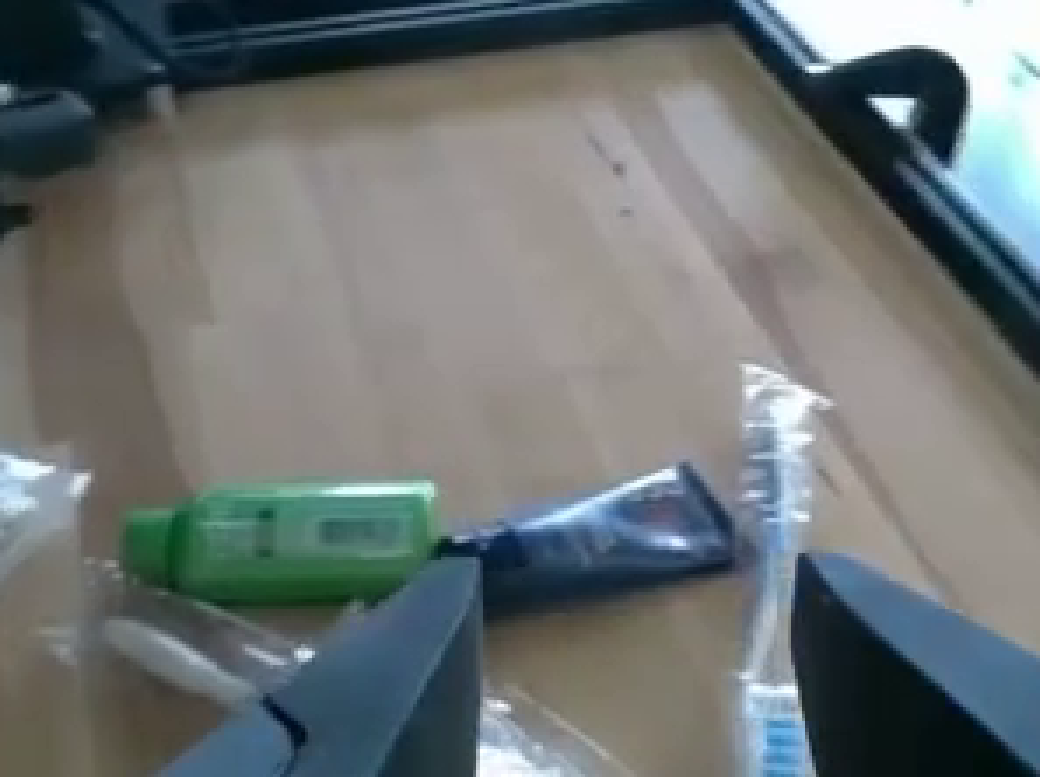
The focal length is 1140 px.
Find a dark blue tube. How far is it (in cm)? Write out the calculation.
Position in the image: (614, 530)
Endpoints: (576, 503), (606, 597)
Span in pixels = √((606 − 576)² + (597 − 503)²) = 99 px
Actual span ≈ 3.1 cm
Distance = focal length × actual span ÷ span in pixels = 1140 × 3.1 ÷ 99 = 35.7 cm
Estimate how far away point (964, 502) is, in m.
0.400
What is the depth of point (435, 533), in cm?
35.7
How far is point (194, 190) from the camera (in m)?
0.501
